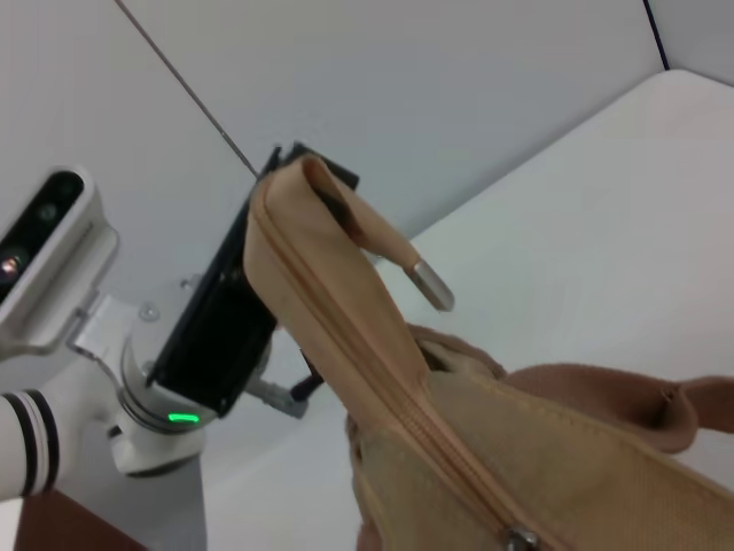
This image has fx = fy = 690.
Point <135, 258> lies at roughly 66.9 centimetres from the camera.
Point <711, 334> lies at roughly 46.1 centimetres from the camera.
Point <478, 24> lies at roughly 62.9 centimetres from the camera.
